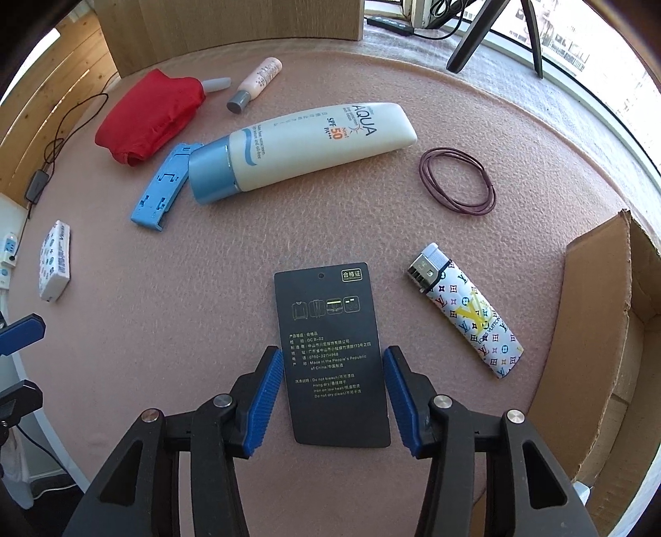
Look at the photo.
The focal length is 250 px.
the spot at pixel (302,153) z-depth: 12 cm
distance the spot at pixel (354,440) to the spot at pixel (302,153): 15 cm
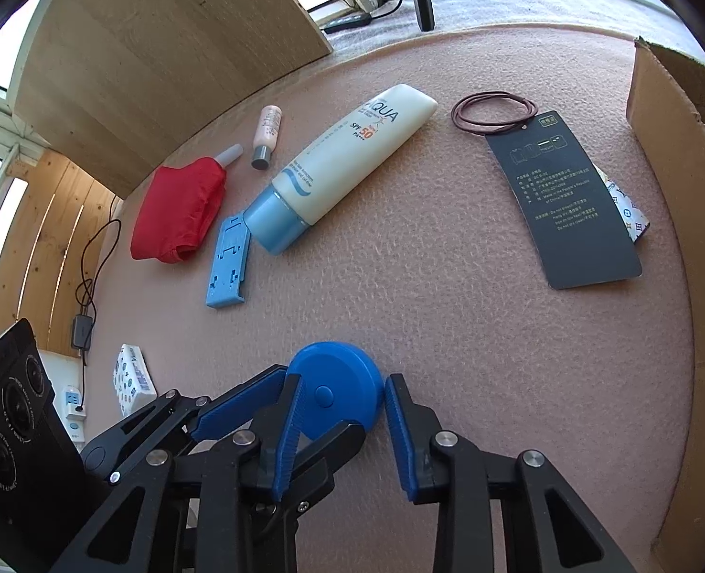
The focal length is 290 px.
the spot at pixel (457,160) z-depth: 14 cm
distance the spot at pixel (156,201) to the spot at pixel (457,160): 25 cm
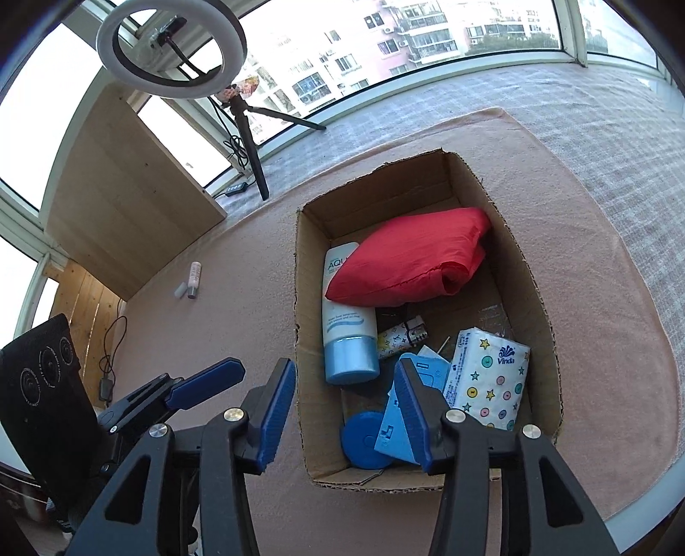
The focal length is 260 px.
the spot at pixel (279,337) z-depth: 28 cm
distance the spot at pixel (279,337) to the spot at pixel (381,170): 20 cm
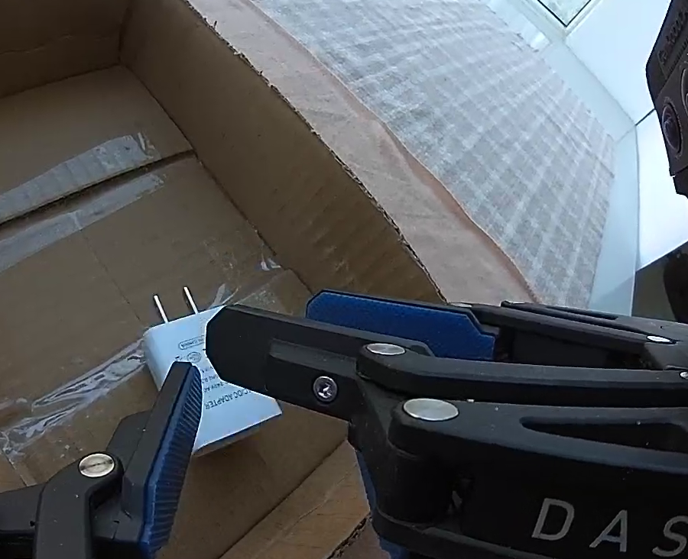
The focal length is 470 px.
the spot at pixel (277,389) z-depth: 9 cm
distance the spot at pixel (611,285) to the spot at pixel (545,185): 12 cm
